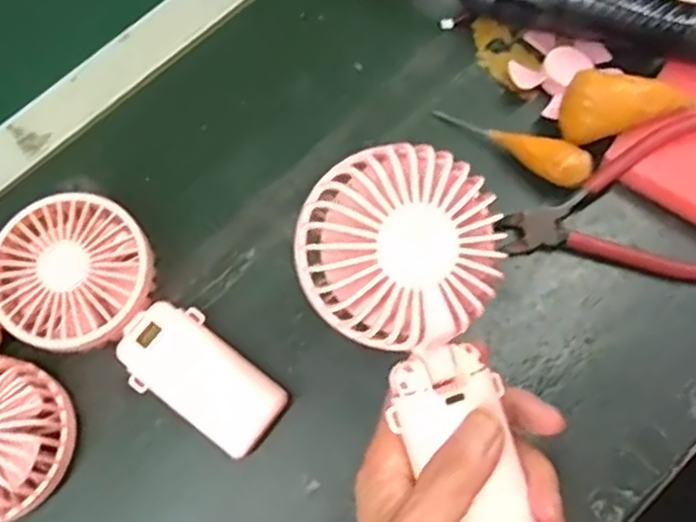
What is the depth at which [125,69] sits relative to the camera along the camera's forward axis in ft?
1.54

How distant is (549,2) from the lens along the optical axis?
0.44 metres

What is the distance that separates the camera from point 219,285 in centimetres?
42.3

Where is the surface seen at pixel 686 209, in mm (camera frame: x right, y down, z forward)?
(203, -31, 420)

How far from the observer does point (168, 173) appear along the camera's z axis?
1.467ft

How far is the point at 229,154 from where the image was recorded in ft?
1.48

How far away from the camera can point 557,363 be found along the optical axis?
40.6 cm

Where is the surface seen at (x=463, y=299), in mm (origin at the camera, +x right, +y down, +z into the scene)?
(47, 16, 288)

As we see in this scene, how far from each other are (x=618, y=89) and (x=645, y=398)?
17.9 cm

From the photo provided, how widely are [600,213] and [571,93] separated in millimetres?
77

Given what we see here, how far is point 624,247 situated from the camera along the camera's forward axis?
1.378 ft

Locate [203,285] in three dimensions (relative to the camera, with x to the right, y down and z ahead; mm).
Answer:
(-90, 15, 424)

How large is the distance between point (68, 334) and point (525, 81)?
32.3 centimetres

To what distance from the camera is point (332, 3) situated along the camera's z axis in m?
0.48

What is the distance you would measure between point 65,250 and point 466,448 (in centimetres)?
24.4

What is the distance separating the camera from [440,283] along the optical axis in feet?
0.94

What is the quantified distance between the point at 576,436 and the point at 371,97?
248mm

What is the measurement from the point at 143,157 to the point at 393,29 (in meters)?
0.19
